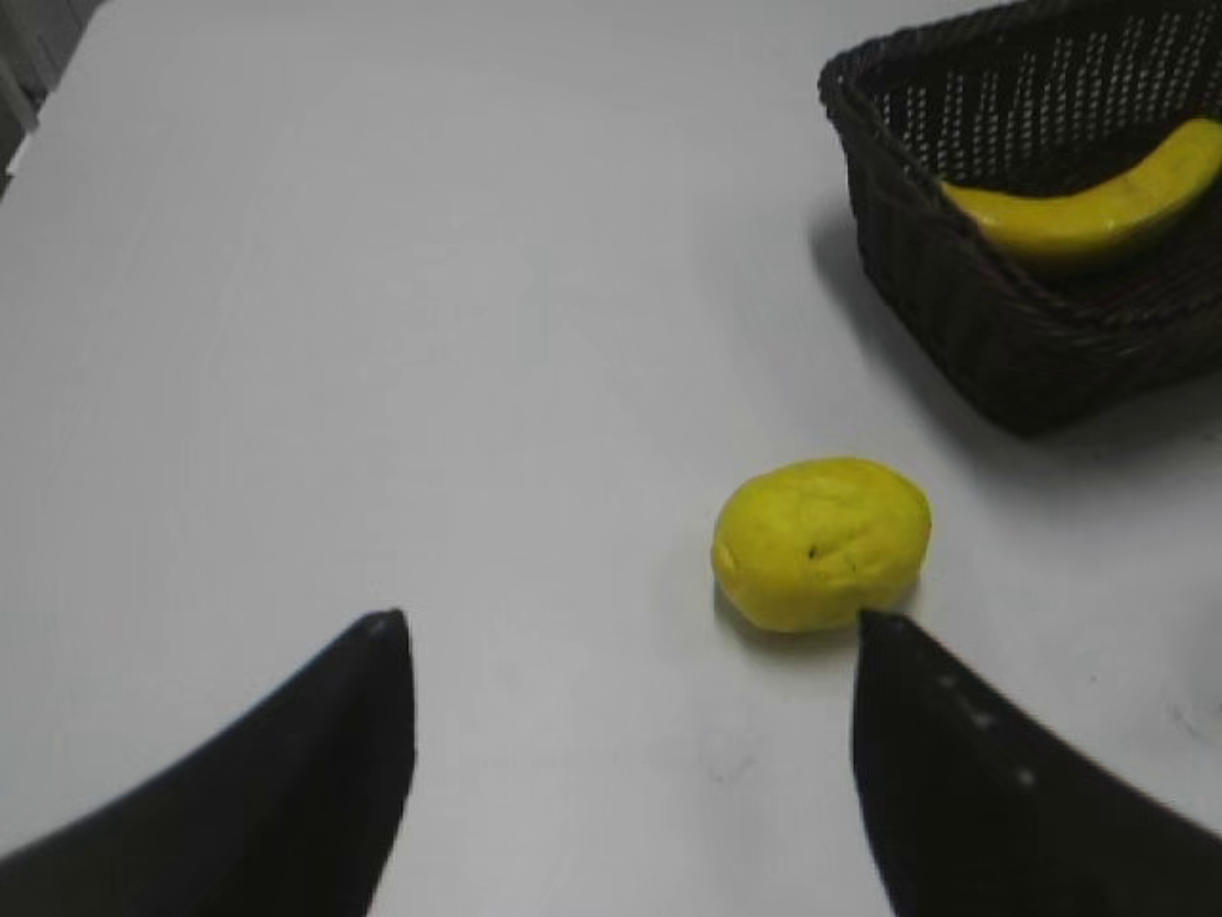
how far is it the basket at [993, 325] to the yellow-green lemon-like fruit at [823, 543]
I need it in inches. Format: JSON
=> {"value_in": 4.5}
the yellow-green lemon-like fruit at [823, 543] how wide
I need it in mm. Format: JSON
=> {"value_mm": 76}
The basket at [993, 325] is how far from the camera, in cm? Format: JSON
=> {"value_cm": 36.3}
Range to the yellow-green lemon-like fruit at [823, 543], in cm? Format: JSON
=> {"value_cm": 32.5}
